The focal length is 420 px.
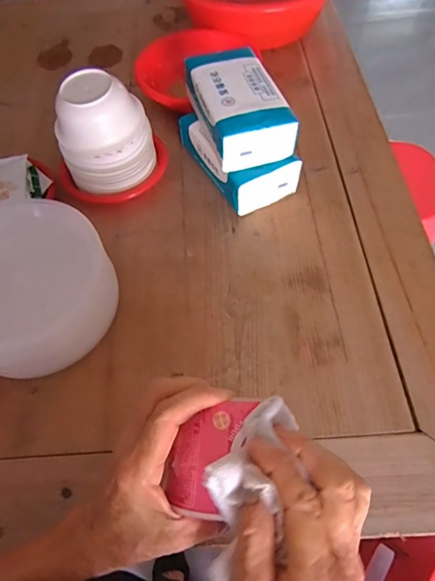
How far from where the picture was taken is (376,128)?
2.034ft

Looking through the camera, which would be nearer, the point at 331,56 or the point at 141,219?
the point at 141,219

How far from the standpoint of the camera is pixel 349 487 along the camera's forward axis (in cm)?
23.2

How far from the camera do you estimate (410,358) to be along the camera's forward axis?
1.416 ft

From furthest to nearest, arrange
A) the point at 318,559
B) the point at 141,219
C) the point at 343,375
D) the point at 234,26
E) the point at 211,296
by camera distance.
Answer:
1. the point at 234,26
2. the point at 141,219
3. the point at 211,296
4. the point at 343,375
5. the point at 318,559

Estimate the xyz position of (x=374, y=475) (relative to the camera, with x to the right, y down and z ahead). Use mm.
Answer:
(140, 165, 377)

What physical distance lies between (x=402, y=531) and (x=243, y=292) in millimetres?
269

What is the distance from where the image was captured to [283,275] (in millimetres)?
493

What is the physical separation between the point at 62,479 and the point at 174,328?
7.05 inches

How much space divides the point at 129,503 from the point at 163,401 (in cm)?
6.1

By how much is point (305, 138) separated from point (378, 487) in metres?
0.464

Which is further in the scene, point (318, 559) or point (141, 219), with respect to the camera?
point (141, 219)

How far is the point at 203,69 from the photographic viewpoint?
20.26 inches

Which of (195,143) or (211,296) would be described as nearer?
(211,296)

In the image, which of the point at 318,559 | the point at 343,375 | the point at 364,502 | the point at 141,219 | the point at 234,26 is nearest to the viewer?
the point at 318,559

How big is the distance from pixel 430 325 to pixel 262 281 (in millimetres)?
185

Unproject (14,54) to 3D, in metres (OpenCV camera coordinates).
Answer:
(-0.374, -0.435, 0.779)

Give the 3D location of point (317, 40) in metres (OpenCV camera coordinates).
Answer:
(0.176, -0.441, 0.745)

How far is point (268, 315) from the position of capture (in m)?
0.466

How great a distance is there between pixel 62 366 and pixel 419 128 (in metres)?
1.904

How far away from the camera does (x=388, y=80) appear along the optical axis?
1.920 m

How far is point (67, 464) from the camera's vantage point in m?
0.399

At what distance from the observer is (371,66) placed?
197.7 cm
